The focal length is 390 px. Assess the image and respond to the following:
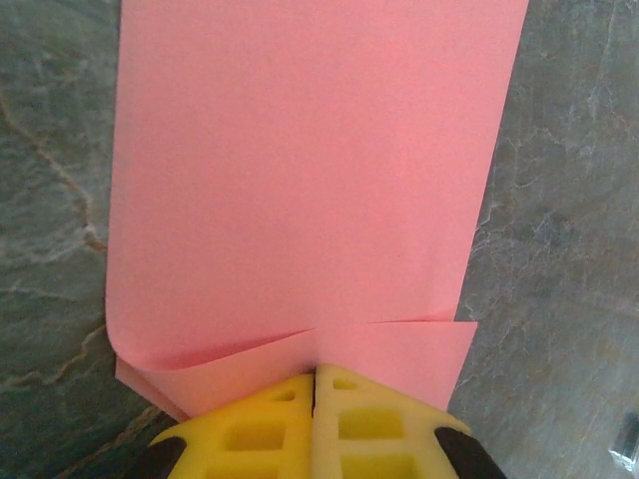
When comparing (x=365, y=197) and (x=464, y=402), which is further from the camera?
(x=464, y=402)

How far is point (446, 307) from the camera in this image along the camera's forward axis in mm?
122

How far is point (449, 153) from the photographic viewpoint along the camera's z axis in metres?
0.107

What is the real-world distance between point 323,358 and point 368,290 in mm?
20

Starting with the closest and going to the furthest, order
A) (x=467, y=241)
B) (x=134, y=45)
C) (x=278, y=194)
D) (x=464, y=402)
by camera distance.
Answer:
(x=134, y=45)
(x=278, y=194)
(x=467, y=241)
(x=464, y=402)

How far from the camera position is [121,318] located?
62mm

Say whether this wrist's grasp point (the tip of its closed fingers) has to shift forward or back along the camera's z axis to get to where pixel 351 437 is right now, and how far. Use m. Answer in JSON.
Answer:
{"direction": "back", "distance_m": 0.022}

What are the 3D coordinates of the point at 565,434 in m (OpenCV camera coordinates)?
(0.164, 0.127, 0.255)

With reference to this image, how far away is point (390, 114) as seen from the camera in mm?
90

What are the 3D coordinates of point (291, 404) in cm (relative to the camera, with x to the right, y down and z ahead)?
(-0.4, 3.0, 7.1)

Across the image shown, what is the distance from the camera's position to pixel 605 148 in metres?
0.188

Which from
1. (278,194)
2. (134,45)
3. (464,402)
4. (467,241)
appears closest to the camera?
(134,45)

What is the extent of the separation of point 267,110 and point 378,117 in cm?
2.9

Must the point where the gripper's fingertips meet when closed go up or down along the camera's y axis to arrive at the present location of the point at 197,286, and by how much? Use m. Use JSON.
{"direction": "up", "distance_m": 0.026}

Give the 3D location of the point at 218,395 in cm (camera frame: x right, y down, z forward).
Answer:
(-1.9, 3.0, 7.6)

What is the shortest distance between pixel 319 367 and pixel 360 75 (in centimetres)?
6.4

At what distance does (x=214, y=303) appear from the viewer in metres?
0.072

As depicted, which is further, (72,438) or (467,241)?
(467,241)

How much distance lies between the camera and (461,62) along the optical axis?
0.103 m

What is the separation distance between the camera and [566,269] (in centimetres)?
18.9

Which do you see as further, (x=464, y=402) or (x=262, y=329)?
(x=464, y=402)

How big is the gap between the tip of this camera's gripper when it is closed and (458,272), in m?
0.058

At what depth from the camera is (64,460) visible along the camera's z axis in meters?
0.061

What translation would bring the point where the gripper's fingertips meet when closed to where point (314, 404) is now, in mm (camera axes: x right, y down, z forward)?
(-1, -5, -22)

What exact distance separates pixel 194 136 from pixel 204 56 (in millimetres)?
13

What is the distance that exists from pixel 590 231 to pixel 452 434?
0.188 meters

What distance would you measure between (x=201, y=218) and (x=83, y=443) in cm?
4.1
